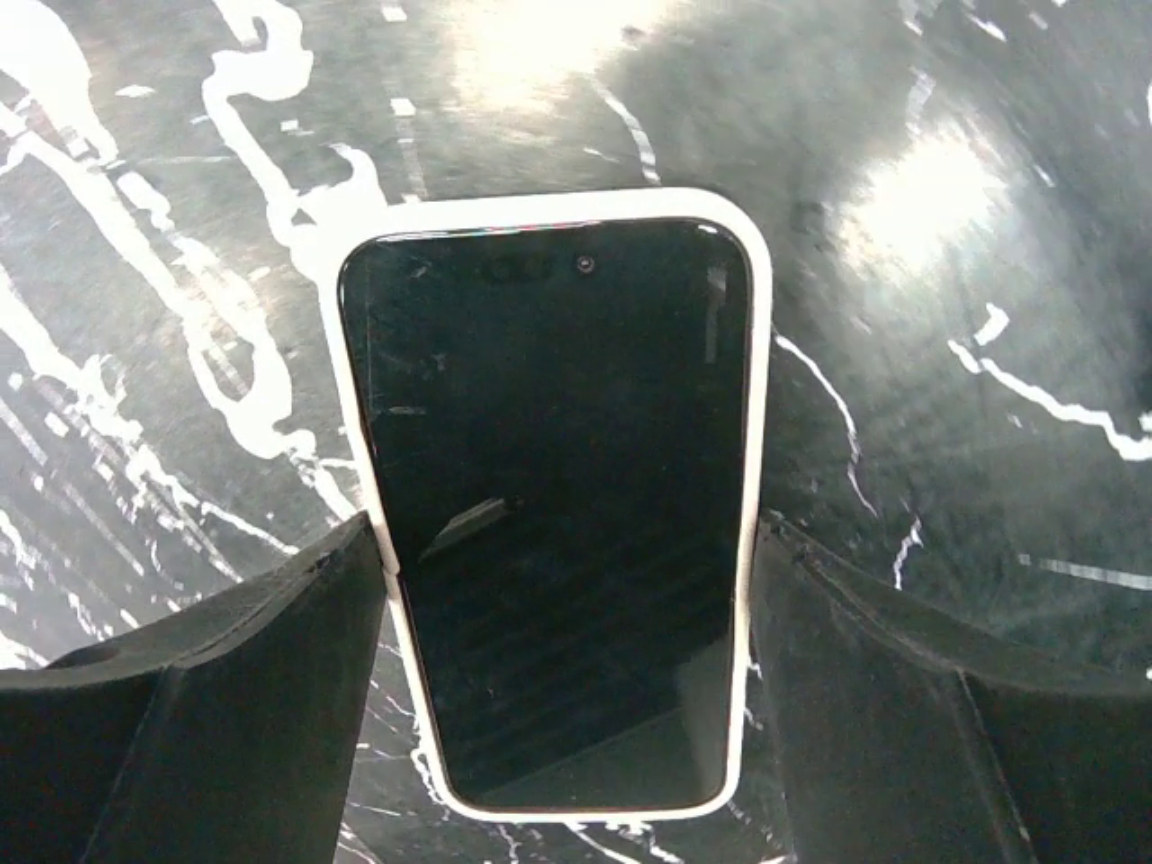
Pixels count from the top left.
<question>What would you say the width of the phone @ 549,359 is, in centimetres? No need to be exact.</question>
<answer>Roughly 8 centimetres.</answer>
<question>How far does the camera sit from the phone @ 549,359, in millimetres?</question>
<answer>Roughly 127 millimetres.</answer>
